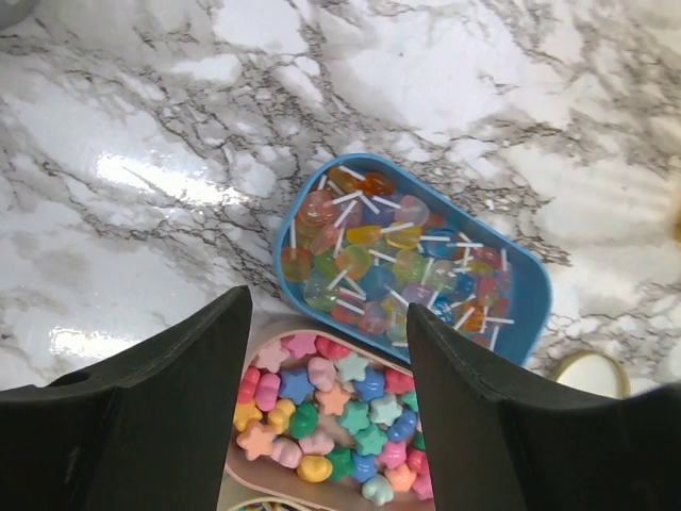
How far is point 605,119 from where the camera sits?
13.19 inches

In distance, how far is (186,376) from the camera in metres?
0.092

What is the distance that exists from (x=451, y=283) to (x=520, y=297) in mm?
60

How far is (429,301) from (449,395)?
0.197 m

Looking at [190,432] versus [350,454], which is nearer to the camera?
[190,432]

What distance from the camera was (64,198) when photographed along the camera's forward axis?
0.242 m

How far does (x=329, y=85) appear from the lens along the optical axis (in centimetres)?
27.5

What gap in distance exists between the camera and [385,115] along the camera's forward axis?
11.31 inches

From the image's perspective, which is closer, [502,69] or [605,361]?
[502,69]

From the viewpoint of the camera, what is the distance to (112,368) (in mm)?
81

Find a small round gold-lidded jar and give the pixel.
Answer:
[592, 373]

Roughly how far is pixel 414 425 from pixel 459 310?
86 millimetres

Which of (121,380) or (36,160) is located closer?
(121,380)

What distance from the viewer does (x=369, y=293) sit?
10.83 inches

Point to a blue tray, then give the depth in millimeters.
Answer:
[524, 309], 301 millimeters

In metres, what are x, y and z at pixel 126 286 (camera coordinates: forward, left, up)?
(0.256, 0.134, -0.016)

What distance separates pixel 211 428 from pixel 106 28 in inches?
9.64

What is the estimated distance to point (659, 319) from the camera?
37.0cm

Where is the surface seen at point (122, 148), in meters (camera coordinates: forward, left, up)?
(0.248, 0.132, 0.067)
